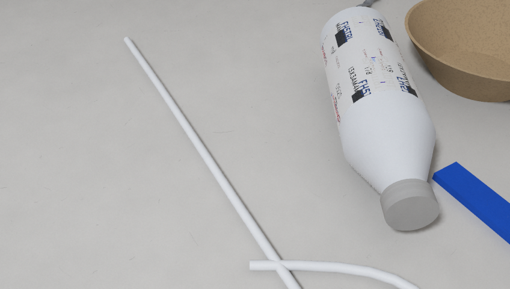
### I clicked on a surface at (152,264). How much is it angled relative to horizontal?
0°

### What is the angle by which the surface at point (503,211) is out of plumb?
90°

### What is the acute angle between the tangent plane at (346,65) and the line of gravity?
45°

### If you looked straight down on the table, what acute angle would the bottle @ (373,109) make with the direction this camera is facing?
1°

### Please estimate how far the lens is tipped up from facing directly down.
47°

